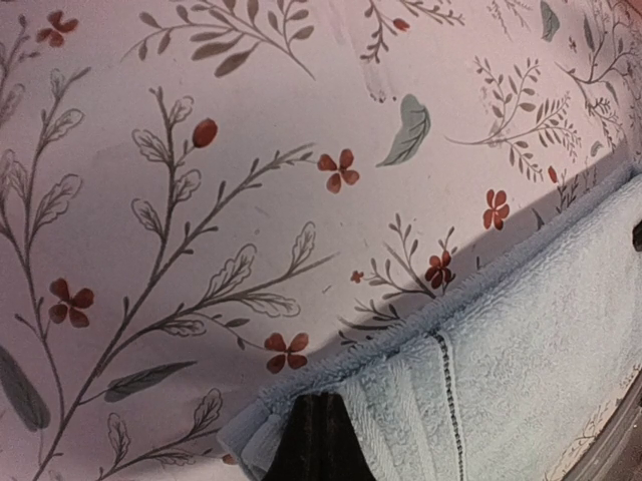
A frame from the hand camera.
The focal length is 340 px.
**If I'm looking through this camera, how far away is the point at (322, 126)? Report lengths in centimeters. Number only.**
9.3

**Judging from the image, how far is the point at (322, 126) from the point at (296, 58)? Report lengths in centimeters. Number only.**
2.1

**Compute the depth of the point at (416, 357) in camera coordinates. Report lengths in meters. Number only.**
0.101

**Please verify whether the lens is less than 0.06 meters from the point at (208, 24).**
no

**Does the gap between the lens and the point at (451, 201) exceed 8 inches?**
no

